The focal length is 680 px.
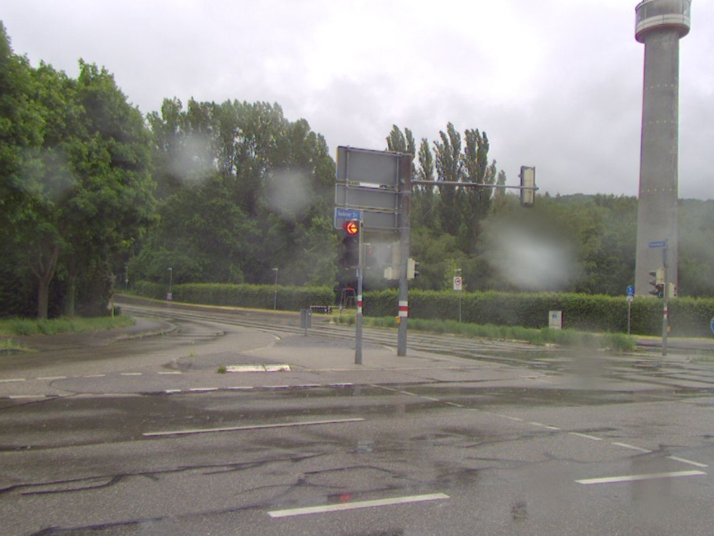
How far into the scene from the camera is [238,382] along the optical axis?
12.1m

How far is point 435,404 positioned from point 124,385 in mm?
5189

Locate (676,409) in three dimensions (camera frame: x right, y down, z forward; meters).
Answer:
(4.71, 2.02, 10.35)

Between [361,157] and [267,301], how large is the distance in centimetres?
5638

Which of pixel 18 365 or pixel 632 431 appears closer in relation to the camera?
pixel 632 431

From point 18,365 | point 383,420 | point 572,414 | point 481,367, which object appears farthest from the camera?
point 383,420

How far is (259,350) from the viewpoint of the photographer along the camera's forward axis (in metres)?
18.1

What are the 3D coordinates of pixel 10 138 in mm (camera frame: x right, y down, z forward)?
(-11641, -4191, 22237)

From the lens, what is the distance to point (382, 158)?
21.4 m

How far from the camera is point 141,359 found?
48.2 feet

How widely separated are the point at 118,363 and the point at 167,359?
3.43 feet

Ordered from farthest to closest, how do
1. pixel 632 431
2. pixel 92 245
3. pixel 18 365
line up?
1. pixel 92 245
2. pixel 18 365
3. pixel 632 431

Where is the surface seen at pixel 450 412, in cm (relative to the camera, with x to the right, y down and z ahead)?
(126, 190, 932)

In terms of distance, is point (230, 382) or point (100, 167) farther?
point (100, 167)

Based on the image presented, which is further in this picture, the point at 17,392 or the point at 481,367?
the point at 481,367

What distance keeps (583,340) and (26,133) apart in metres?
23.7

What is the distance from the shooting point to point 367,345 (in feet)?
72.9

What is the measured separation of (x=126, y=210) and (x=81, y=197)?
3.17 metres

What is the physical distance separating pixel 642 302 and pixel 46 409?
39544 millimetres

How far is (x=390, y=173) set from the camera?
21401 millimetres

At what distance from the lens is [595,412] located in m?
9.95

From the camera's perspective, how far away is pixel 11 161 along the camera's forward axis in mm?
21624

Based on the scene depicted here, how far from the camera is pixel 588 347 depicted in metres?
30.0
